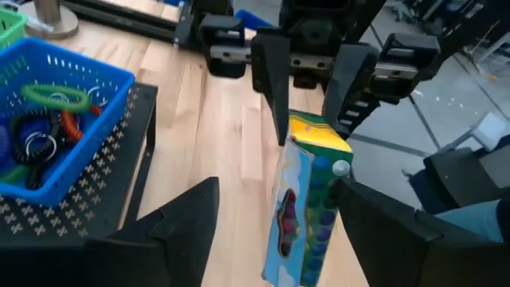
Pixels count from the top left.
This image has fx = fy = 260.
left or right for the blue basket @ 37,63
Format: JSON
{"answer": "left"}
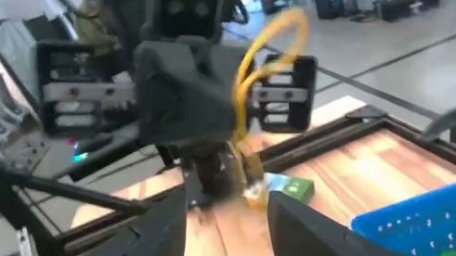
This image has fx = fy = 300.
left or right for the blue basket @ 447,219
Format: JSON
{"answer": "right"}
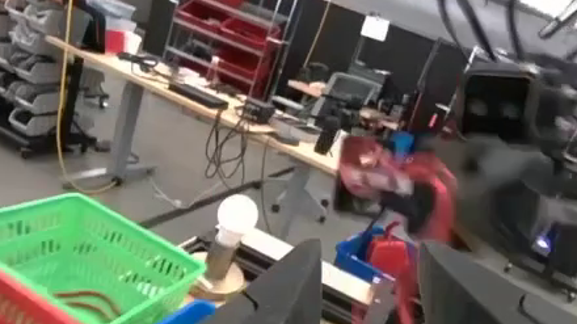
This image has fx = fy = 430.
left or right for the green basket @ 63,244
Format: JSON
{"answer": "left"}
